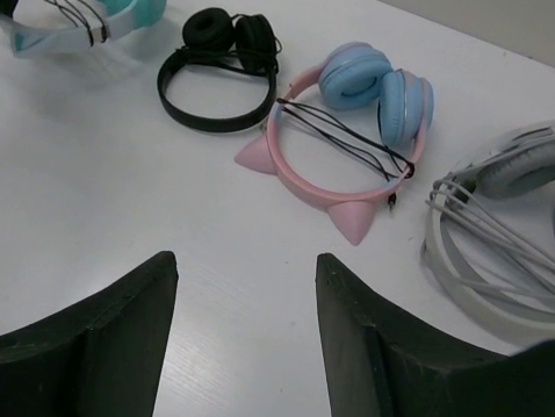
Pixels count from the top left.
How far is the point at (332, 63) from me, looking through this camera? 20.7 in
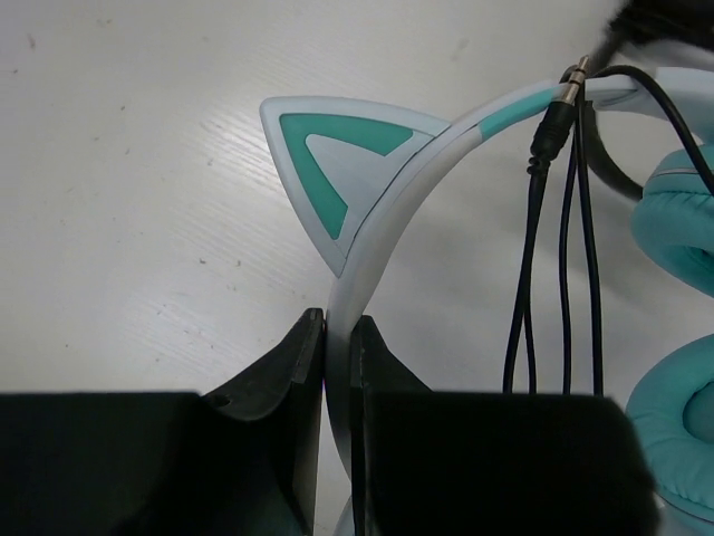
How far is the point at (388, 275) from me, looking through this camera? 12.2 in
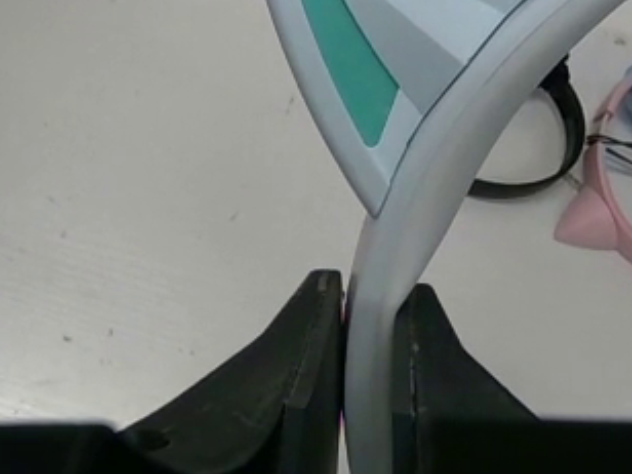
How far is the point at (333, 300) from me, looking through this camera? 5.2 in
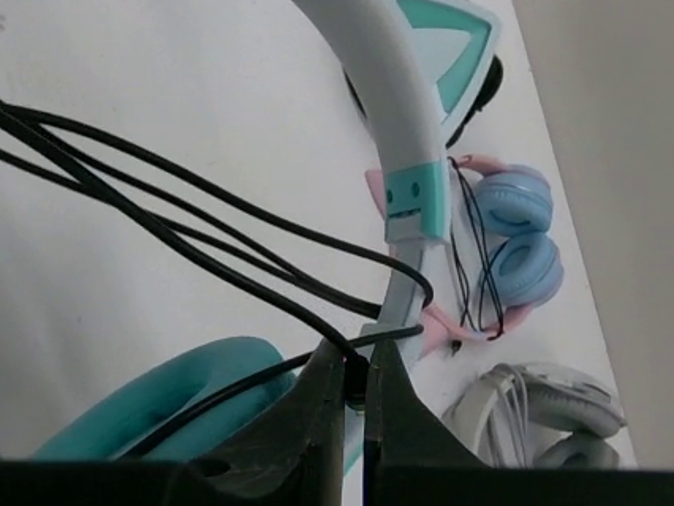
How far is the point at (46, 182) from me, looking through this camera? 14.1 in
